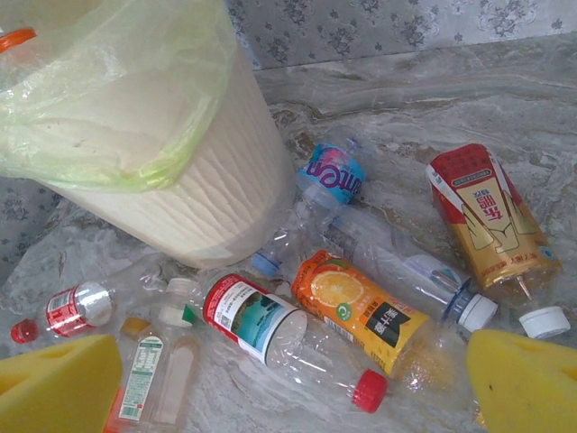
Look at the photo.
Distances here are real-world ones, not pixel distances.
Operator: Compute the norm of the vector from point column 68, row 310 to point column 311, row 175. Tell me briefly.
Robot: Straight line: 34.4 centimetres.
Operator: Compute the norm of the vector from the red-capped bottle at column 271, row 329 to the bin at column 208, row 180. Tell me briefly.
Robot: Straight line: 14.9 centimetres.
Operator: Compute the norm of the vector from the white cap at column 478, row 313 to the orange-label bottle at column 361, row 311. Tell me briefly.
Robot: Straight line: 9.6 centimetres.
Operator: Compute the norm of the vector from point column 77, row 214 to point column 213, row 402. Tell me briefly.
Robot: Straight line: 45.2 centimetres.
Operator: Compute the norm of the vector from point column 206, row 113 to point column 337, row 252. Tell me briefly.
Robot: Straight line: 19.2 centimetres.
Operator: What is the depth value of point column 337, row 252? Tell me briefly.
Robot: 37.0 centimetres.
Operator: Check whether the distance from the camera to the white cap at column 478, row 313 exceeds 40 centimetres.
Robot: No
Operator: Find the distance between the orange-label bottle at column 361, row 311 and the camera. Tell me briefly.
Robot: 30.8 centimetres, roughly.
